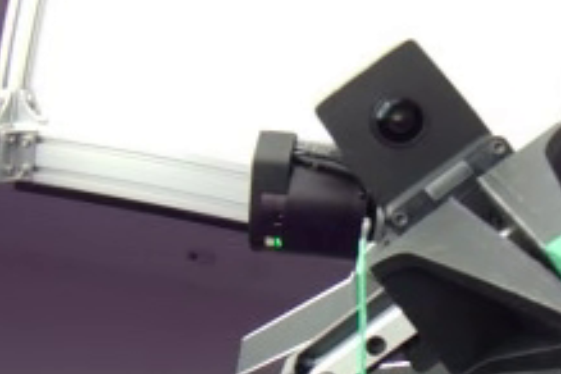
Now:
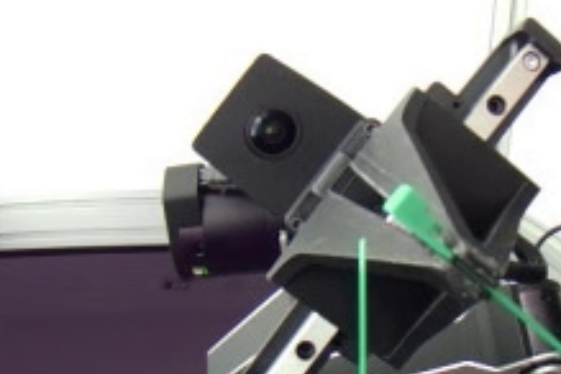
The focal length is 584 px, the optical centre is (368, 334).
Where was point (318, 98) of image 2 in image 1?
[453, 101]
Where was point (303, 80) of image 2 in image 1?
[443, 78]
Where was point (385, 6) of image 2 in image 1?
[479, 28]
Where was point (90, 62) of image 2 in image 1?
[176, 18]
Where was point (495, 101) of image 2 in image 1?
out of view
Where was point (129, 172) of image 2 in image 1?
[190, 136]
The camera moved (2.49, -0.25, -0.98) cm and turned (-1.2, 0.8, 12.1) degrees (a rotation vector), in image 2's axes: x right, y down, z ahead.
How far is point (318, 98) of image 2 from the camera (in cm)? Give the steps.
In image 1: (453, 101)
Lens distortion: too large to triangulate
Estimated depth ≈ 18.7 cm
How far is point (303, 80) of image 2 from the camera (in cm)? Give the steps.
In image 1: (443, 78)
Lens distortion: too large to triangulate
Estimated depth ≈ 18.5 cm
